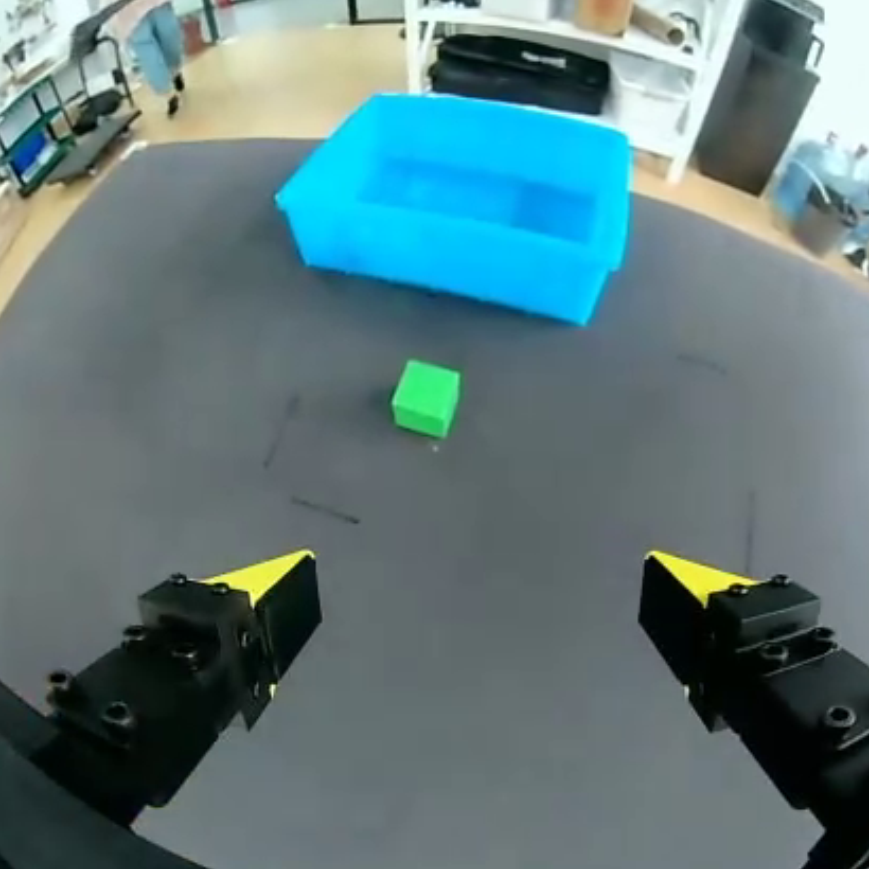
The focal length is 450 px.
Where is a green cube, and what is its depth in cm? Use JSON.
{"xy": [429, 395], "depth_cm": 24.3}
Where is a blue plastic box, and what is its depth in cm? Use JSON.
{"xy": [437, 261], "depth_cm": 28.0}
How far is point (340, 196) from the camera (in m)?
0.32
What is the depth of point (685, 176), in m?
1.58
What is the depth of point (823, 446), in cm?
27.5
